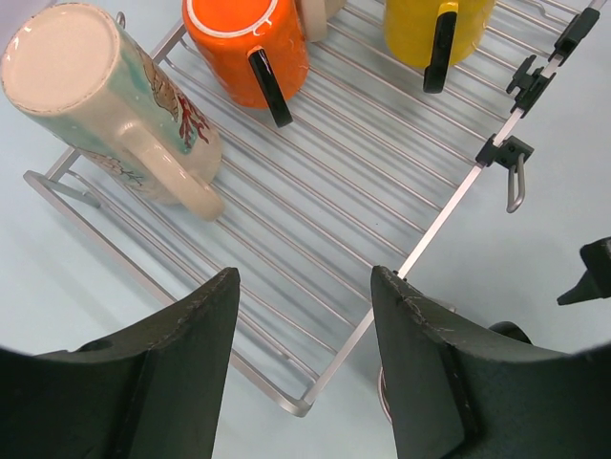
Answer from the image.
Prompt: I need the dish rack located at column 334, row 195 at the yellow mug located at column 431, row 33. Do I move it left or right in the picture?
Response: right

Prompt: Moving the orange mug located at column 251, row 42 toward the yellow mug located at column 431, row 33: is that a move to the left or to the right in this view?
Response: right

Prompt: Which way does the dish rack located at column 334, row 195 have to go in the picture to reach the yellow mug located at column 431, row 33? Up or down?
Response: up

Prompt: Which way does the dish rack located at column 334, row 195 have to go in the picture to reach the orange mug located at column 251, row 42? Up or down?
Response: up

